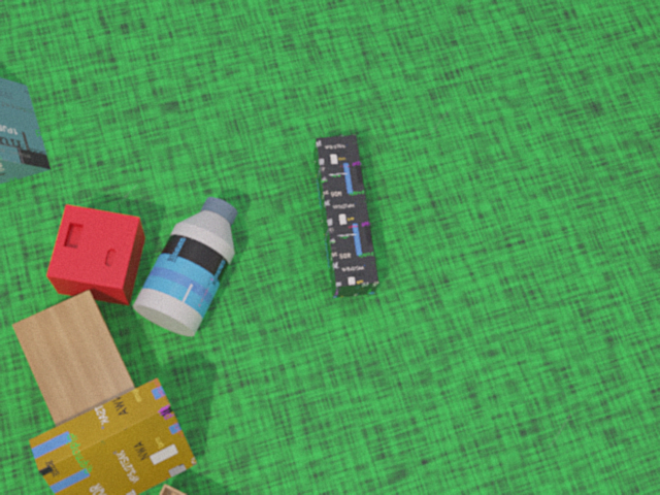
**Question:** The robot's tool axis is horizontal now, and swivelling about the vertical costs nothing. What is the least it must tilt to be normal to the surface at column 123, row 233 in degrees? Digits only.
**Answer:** 90

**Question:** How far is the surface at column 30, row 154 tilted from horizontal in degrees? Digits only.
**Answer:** 53

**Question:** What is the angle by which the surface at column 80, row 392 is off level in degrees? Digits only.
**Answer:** 0

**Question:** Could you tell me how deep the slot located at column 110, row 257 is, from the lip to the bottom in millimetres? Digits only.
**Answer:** 4

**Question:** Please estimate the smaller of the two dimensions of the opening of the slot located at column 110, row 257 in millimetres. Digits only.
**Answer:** 7

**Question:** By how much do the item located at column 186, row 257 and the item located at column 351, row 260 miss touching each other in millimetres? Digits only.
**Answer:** 77

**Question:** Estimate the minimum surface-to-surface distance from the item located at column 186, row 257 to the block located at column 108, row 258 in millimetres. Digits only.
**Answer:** 10

